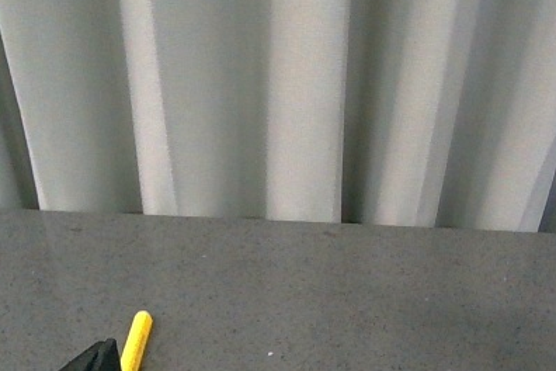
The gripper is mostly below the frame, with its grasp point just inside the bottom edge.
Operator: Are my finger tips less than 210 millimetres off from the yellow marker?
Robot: No
